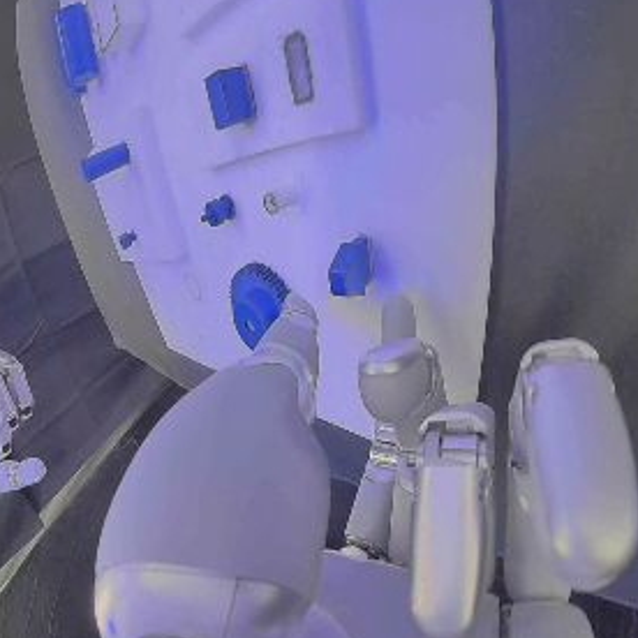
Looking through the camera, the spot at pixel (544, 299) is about 0.110 meters away.
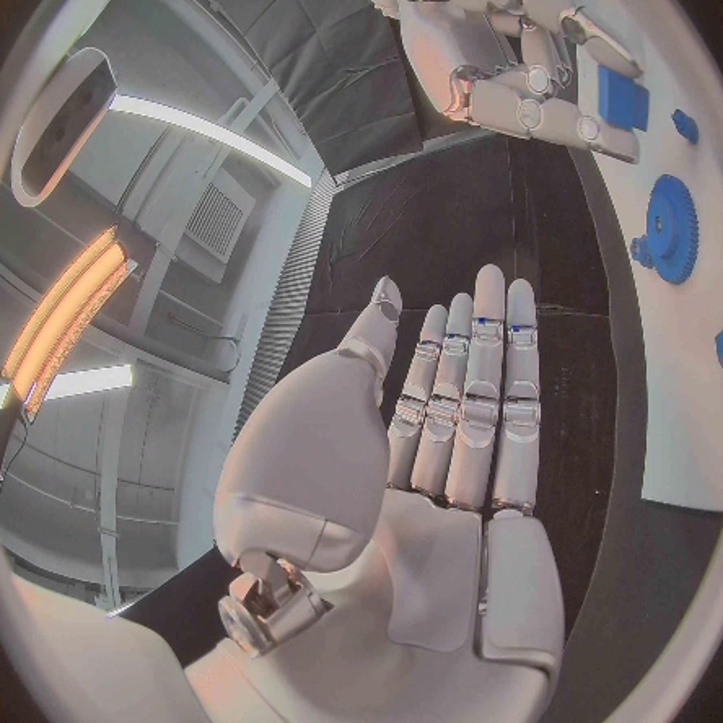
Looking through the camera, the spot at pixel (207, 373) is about 1.755 meters away.
